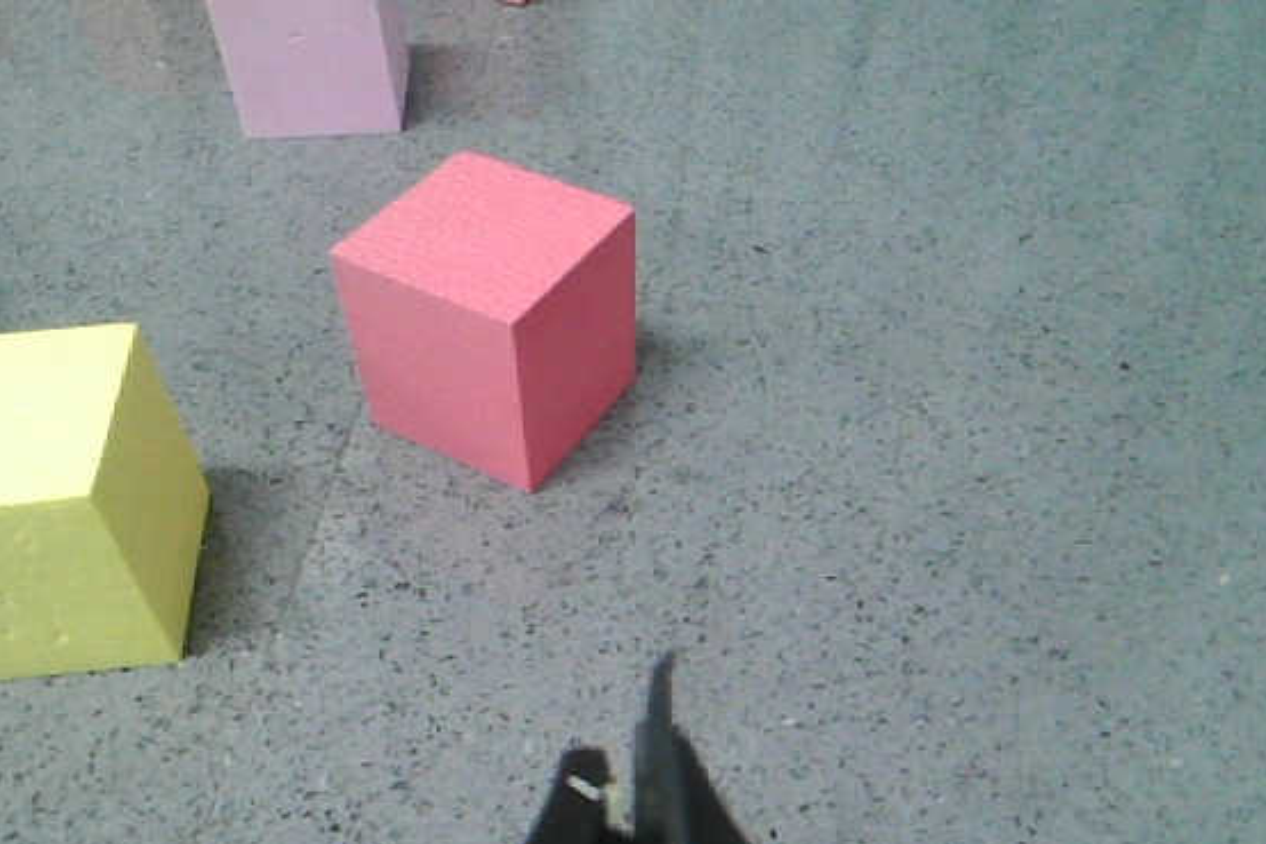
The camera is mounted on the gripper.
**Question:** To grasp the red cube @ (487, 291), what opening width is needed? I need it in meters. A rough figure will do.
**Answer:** 0.10 metres.

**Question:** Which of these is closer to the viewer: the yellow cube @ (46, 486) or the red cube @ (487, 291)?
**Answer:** The yellow cube.

